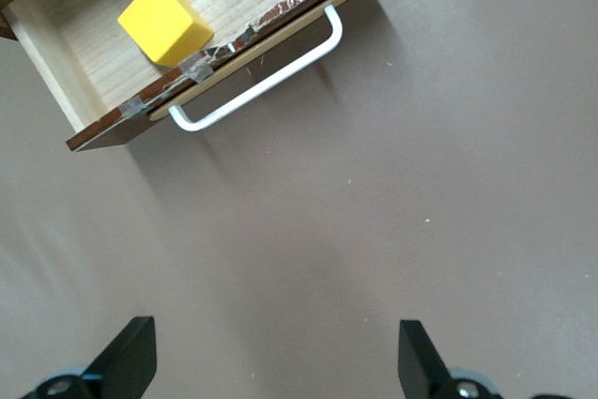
Query: After the wrist spins the camera half a turn around its viewing axis, where would the white U-shaped bar handle at pixel column 317, row 54 be relative to the yellow cube at pixel column 159, row 19: left or right?
A) left B) right
Result: A)
Query: Suppose the camera were aimed squarely at the white U-shaped bar handle at pixel column 317, row 54. Which way, left or right, should it pan to center the yellow cube at pixel column 159, row 19?
A) right B) left
Result: B)
